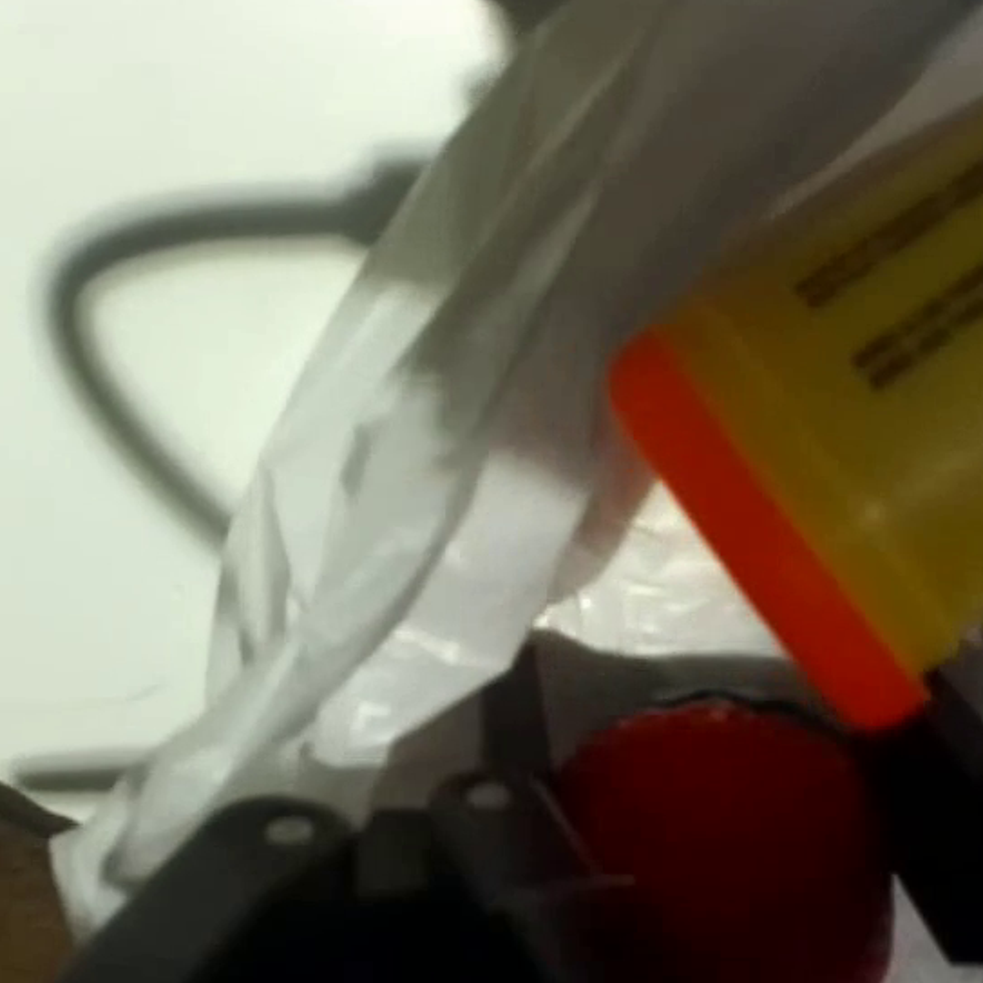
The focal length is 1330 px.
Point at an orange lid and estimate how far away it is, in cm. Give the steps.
Location: (770, 524)
Endpoints: (621, 355), (897, 723)
Span in the image = √((897 − 621)² + (723 − 355)²) = 460 px
True span ≈ 4.3 cm
Depth = focal length × true span / span in the image = 1330 × 4.3 / 460 = 12.4 cm
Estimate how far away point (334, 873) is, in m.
0.116
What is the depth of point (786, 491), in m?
0.114
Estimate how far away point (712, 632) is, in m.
0.151
